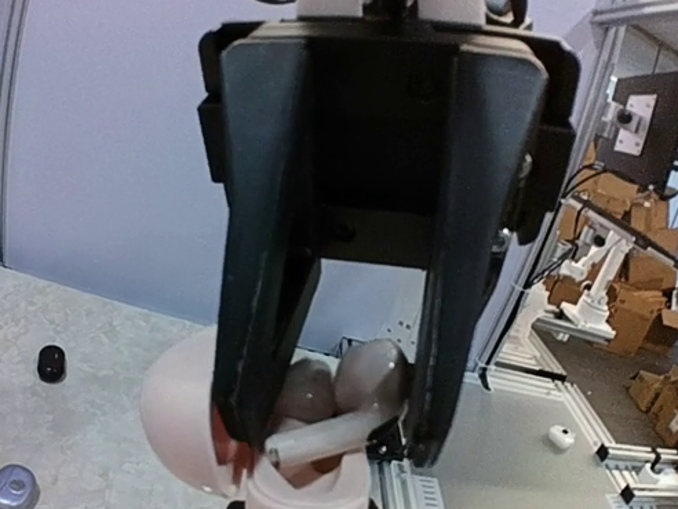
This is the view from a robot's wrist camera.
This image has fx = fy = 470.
Depth of the spot at [203, 95] minus depth of the spot at [3, 385]? Give it in centimetres.
=> around 23.6 cm
Tell me the distance between the camera and the spot at [323, 444]. Give it in centimetres.
=> around 7.3 cm
Please tell me the depth of the spot at [265, 199] as seen from the camera. Give it in centimetres.
=> around 7.8 cm
